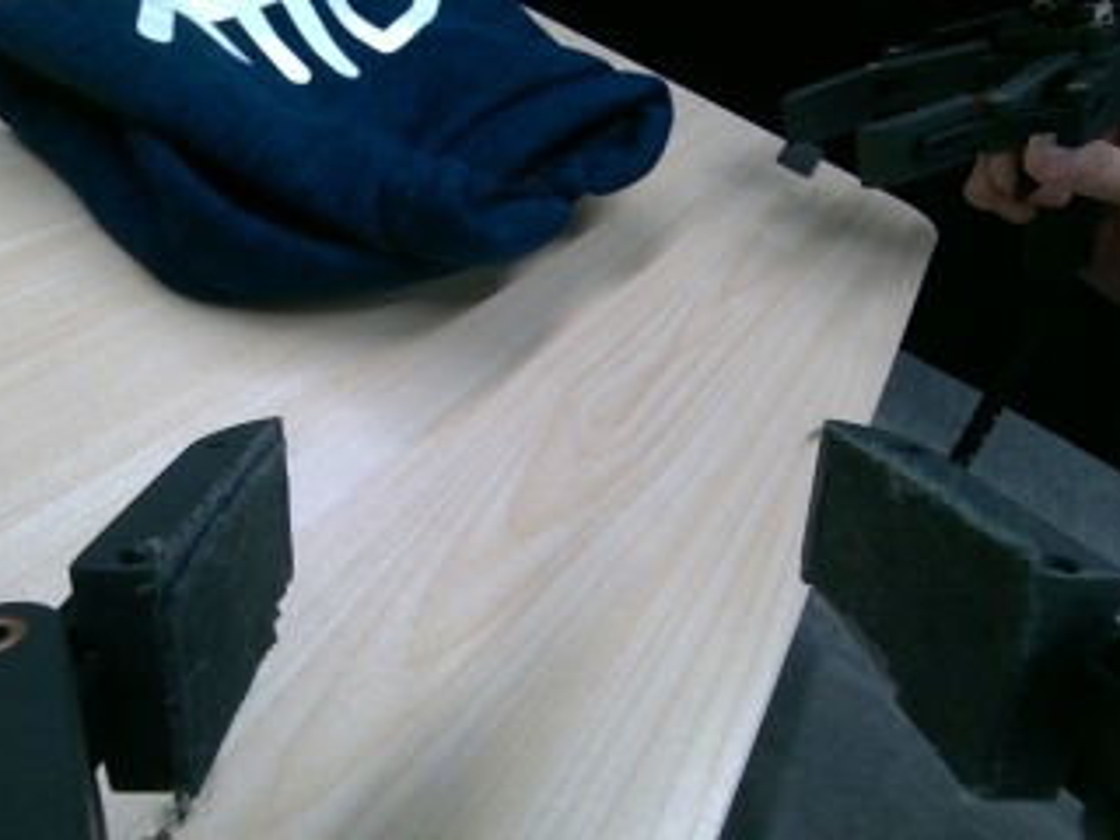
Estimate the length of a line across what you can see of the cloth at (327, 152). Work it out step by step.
Real span ≈ 20.7 cm
Edges: (36, 152), (659, 152)
Apparent span = 659 - 36 = 623 px
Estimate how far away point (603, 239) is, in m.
0.300
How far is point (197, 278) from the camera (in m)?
0.209
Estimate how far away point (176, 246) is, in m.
0.205
